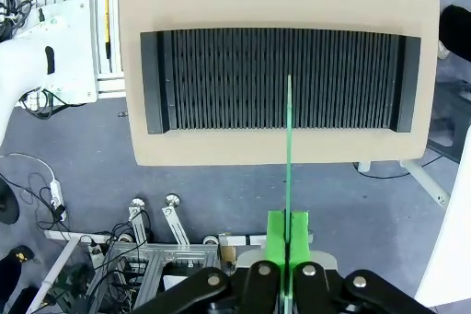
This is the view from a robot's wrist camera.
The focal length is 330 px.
How far is the rack at <218, 77> from where the picture was taken (inches)?
Answer:
About 22.1 inches.
Does the rack at <218, 77> measure less than 5.3 inches from side to side? (yes/no)
Answer:
No.
